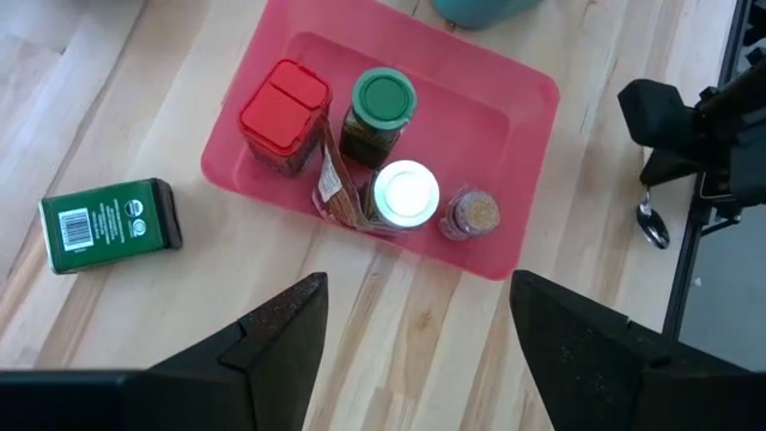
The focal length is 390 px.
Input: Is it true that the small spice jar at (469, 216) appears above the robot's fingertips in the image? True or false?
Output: true
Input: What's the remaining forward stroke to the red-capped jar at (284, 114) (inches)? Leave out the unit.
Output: 7
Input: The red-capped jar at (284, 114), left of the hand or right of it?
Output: left
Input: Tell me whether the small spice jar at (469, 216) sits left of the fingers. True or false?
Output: false
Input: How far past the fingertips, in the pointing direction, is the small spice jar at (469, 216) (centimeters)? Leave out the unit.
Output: 20
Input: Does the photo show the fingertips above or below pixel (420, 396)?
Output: above
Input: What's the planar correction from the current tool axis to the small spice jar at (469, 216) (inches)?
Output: right: 2, down: 2
